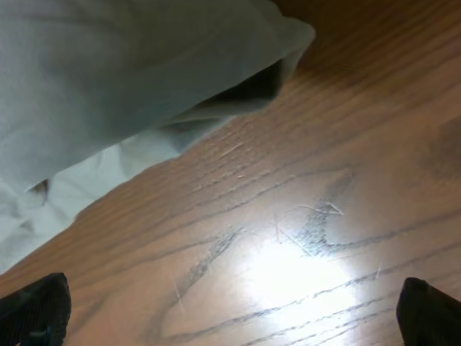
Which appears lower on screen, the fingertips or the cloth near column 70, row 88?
In the photo, the fingertips appear lower than the cloth near column 70, row 88.
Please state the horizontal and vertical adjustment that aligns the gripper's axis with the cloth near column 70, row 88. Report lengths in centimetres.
Move the gripper 6.7 cm to the left and 4.9 cm up.
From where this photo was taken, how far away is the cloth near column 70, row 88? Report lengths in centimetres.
Maybe 13.6 cm.
